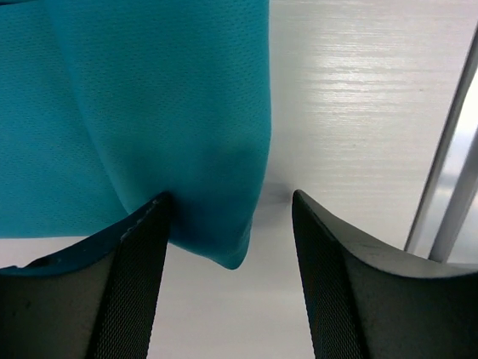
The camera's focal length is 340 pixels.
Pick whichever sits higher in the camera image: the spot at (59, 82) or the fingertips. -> the spot at (59, 82)
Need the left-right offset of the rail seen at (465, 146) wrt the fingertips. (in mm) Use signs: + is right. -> +100
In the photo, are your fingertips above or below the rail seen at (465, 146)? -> below
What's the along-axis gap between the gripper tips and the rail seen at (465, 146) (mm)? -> 11
